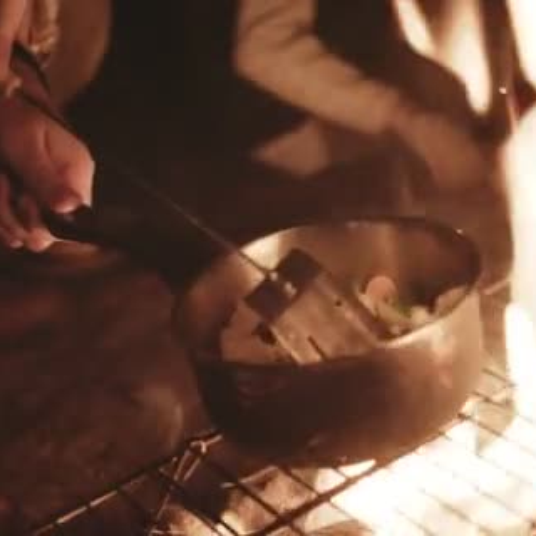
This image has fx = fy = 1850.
depth from camera for the metal pot at 355,382
Roughly is fine. Use a full sentence.
From the lens, the metal pot at 355,382 is about 4 ft away.
which of point 201,267 and point 188,416 does the camera see from farther away
Use a full sentence.
Ranking point 201,267 and point 188,416 by depth, the farther comes out as point 188,416.
Determine the distance from the metal pot at 355,382 to point 4,446. Roughly is fine. Use a full sentence.
From the metal pot at 355,382 to point 4,446 it is 2 ft.
